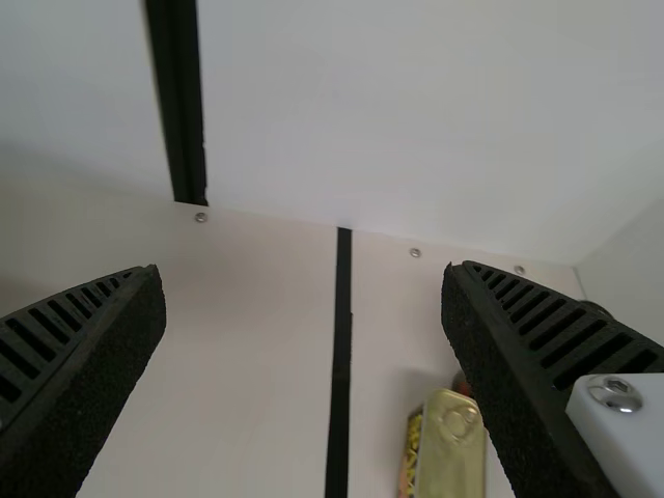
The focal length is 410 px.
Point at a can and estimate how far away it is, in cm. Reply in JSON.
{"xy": [443, 459], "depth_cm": 31.9}
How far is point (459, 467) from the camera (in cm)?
31.8
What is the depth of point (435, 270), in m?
0.490
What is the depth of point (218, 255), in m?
0.440
